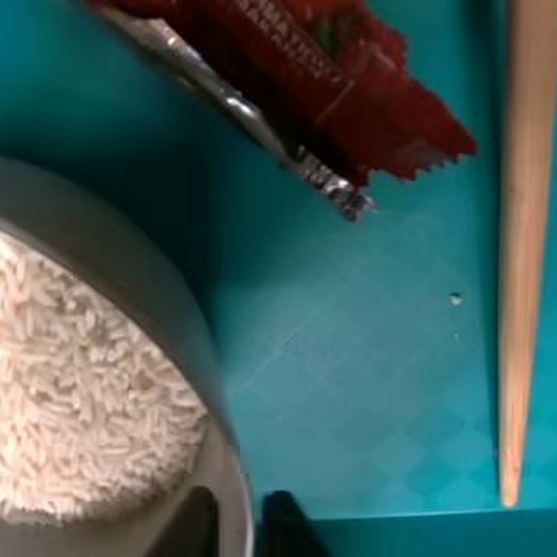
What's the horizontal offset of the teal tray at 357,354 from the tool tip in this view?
Right: 1.1 inches
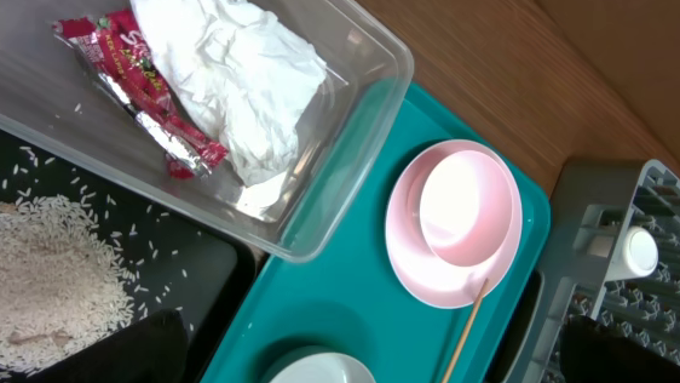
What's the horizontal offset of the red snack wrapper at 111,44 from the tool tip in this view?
Left: 7.3 inches
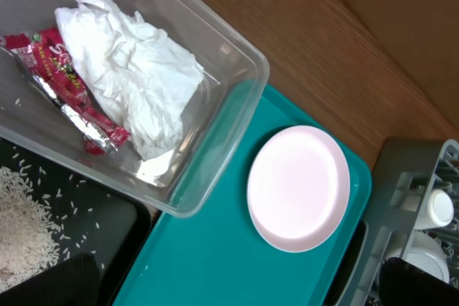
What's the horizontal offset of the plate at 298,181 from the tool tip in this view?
Right: 3.5 inches
